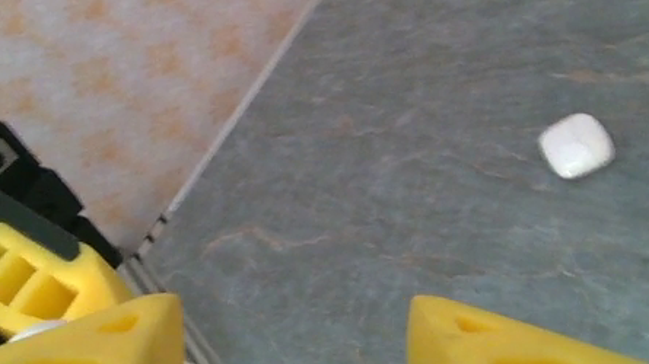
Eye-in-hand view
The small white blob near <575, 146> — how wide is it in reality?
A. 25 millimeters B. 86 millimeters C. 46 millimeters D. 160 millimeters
C.
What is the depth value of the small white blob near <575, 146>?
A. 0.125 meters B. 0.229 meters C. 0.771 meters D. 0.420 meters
D.
